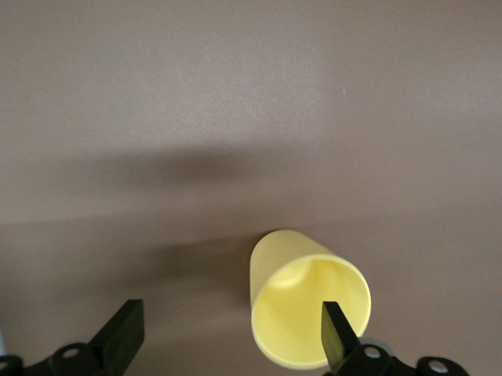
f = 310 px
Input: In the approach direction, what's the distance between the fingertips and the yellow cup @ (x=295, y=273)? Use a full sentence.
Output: Depth-wise, along the approach, the yellow cup @ (x=295, y=273) lies in front of the fingers by 4.0 in.
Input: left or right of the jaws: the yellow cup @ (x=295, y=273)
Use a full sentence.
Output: The lateral correction needed for the yellow cup @ (x=295, y=273) is to the right.
